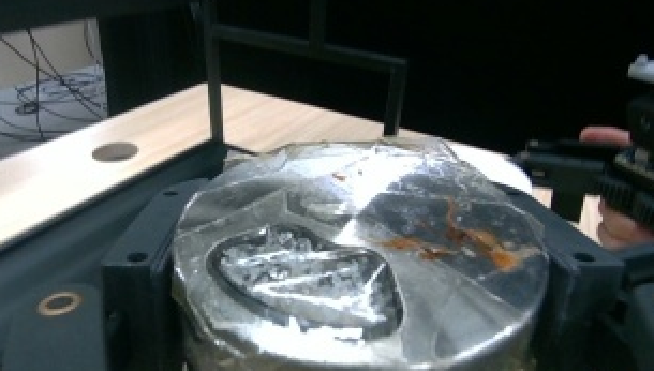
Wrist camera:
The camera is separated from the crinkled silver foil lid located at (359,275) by seven centimetres.
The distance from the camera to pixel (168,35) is one hundred thirty-three centimetres.
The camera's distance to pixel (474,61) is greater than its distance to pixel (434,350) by one hundred two centimetres.
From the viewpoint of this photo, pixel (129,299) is seven centimetres away.
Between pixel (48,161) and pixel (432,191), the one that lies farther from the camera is pixel (48,161).
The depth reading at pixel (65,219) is thirty-seven centimetres.
